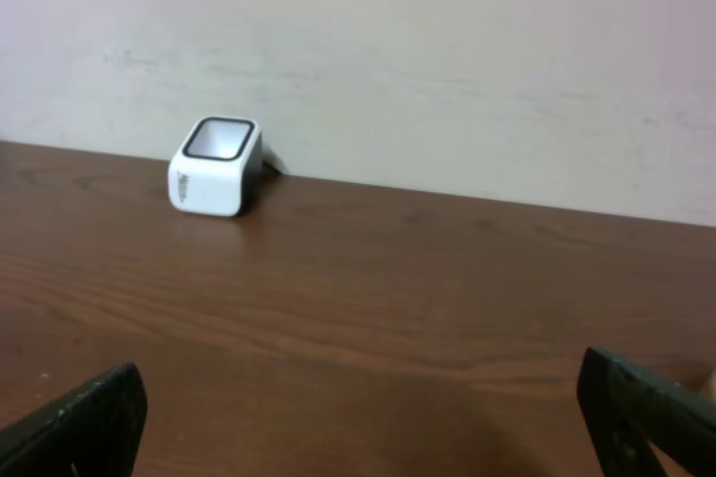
Teleop check — nudging the hand 26 inches forward, would it still be short of the small white scanner? Answer in JSON. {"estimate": false}
How far should you strafe to line up with the small white scanner, in inches? Answer in JSON. Count right as positive. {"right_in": -6.1}
